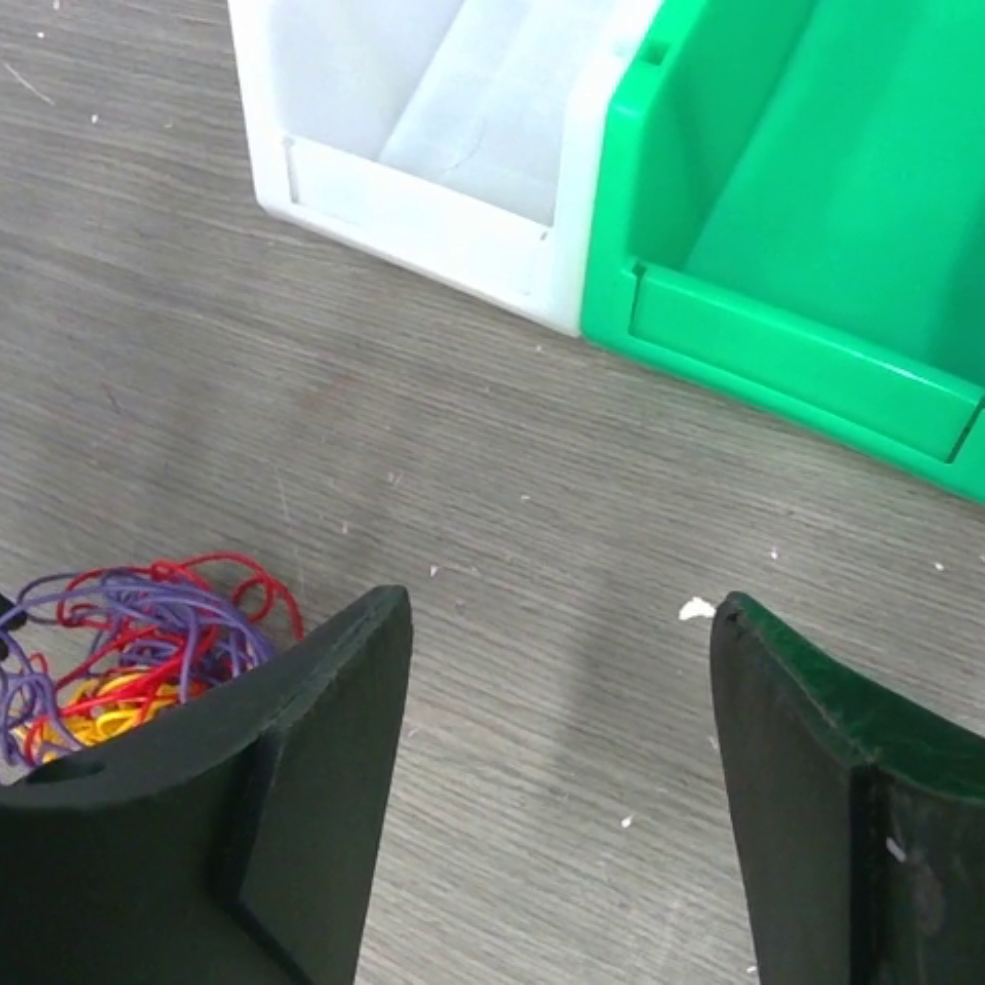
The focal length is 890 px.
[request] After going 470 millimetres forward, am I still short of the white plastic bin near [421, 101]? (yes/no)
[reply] No.
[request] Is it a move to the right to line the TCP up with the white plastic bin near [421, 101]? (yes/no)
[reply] No.
